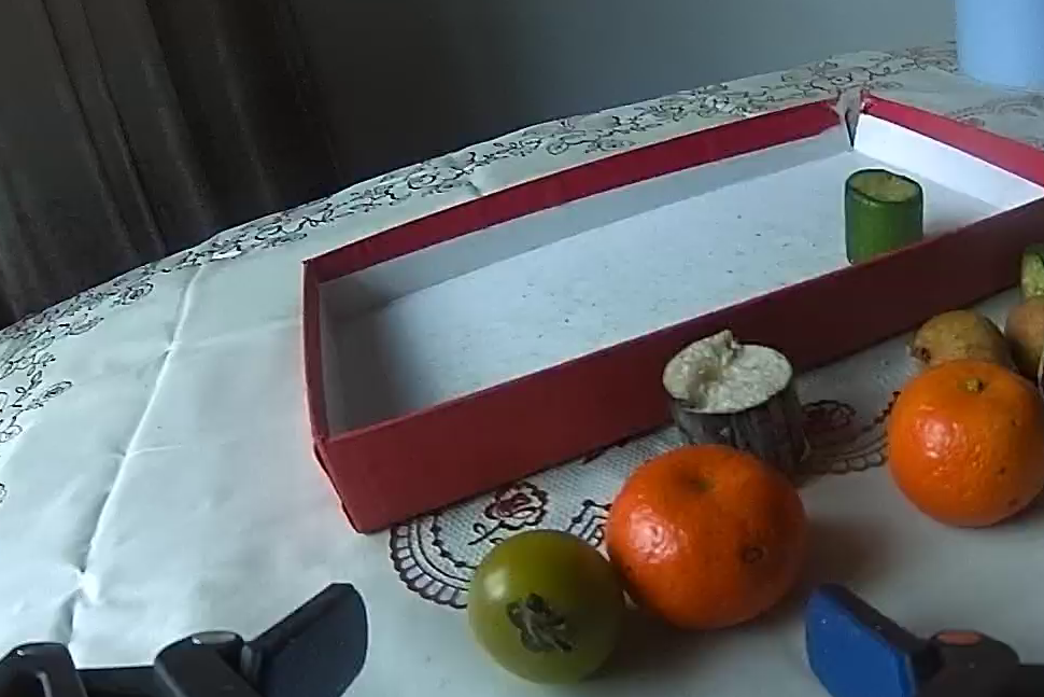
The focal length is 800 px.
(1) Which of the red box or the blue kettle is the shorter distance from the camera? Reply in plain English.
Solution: Between the blue kettle and the red box, the nearer to the camera turns out to be the red box.
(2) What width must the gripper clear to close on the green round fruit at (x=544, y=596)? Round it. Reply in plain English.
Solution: The green round fruit at (x=544, y=596) is roughly 3 cm across.
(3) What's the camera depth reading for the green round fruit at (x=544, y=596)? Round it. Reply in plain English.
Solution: The photo places the green round fruit at (x=544, y=596) at a depth of 16 cm.
